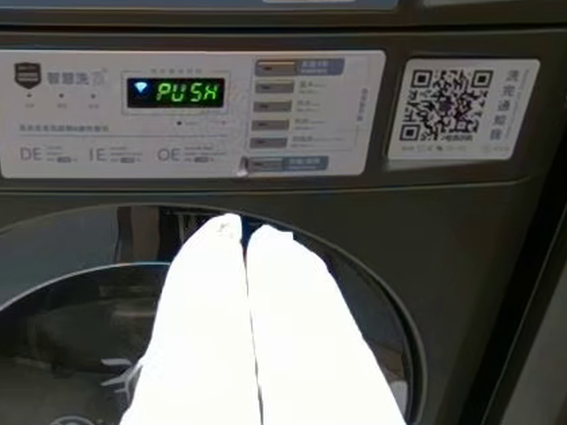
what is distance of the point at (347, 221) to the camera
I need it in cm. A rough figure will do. 74
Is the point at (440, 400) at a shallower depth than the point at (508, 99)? no
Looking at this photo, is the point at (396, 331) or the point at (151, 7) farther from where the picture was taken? point at (396, 331)
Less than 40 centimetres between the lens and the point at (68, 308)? no
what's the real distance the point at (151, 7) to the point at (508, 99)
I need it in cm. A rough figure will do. 28
